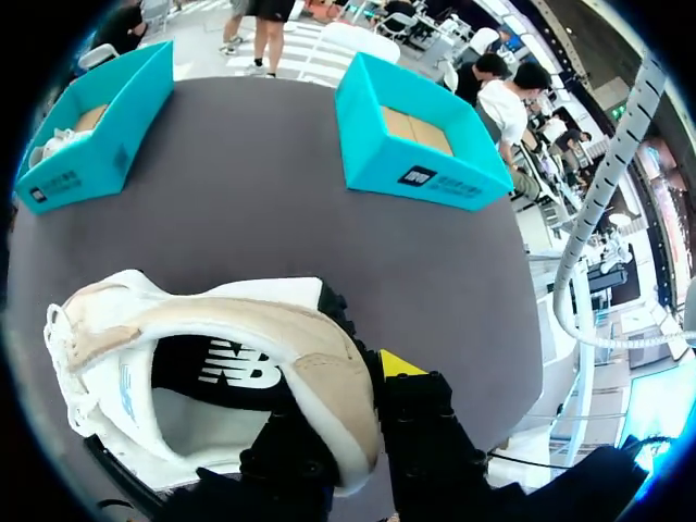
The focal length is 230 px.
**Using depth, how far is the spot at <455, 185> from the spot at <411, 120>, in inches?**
Roughly 11.2 in in a straight line.

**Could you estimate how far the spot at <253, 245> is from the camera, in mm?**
Roughly 290 mm from the viewpoint.

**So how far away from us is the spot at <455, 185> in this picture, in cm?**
40.7 cm.

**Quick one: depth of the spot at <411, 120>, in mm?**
Around 536 mm.

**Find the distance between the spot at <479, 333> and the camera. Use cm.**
Maybe 44.5 cm.

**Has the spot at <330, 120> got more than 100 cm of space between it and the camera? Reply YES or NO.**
NO

